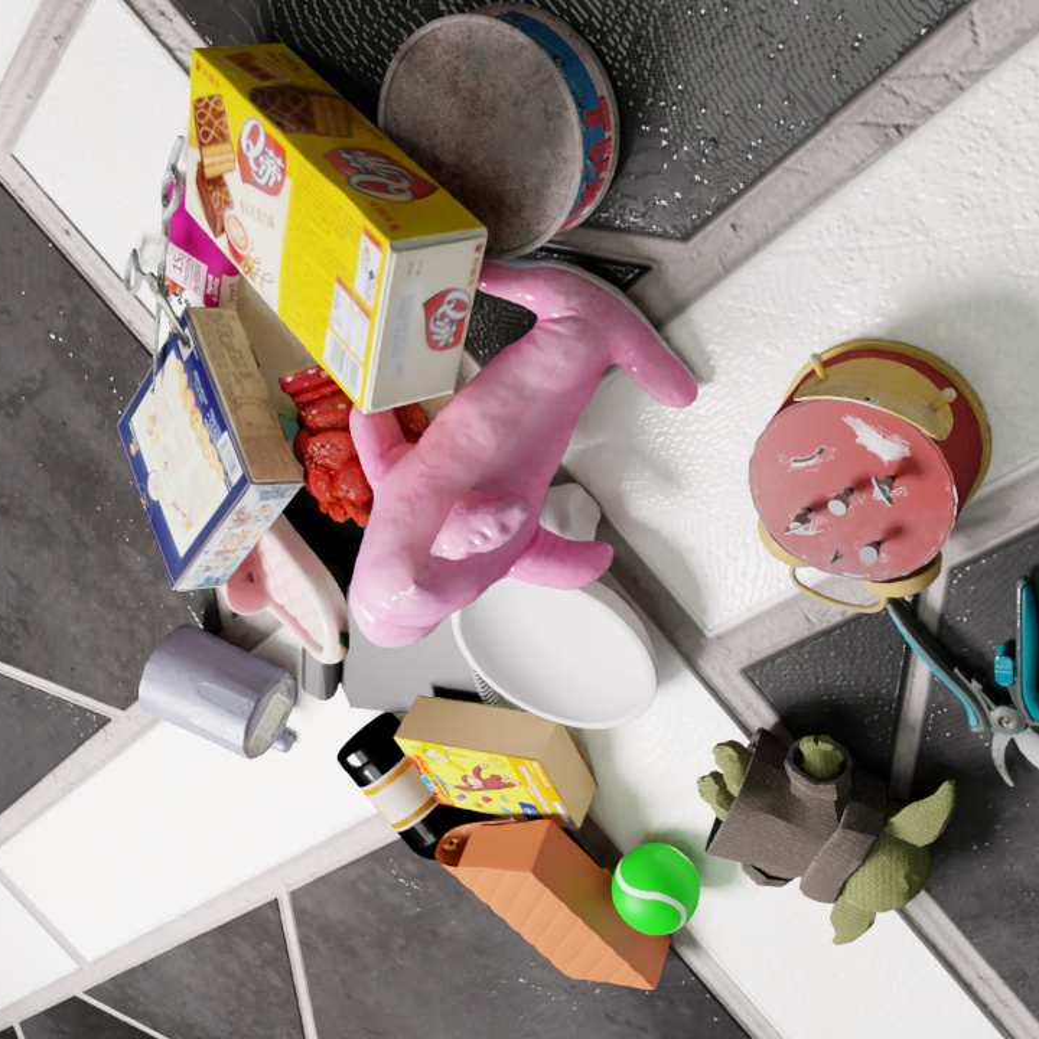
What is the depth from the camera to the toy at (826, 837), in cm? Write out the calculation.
Opposite edges: (698, 781), (930, 868)
True size across the line of sight ≈ 16.0 cm
Apparent size = √((930 - 698)² + (868 - 781)²) = 248 px
Focal length ≈ 1320 px
Distance = focal length · true size / apparent size = 1320 · 16.0 / 248 = 85.2 cm
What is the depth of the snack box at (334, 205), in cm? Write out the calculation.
Opposite edges: (189, 70), (460, 360)
True size across the line of sight ≈ 22.6 cm
Apparent size = √((460 - 189)² + (360 - 70)²) = 397 px
Distance = focal length · true size / apparent size = 1320 · 22.6 / 397 = 75.1 cm
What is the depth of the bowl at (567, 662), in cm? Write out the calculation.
Opposite edges: (461, 652), (653, 652)
True size across the line of sight ≈ 13.1 cm
Apparent size = 653 - 461 = 192 px
Distance = focal length · true size / apparent size = 1320 · 13.1 / 192 = 90.1 cm
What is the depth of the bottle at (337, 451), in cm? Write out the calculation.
Opposite edges: (278, 380), (422, 434)
True size across the line of sight ≈ 10.1 cm
Apparent size = √((422 - 278)² + (434 - 380)²) = 154 px
Distance = focal length · true size / apparent size = 1320 · 10.1 / 154 = 86.6 cm
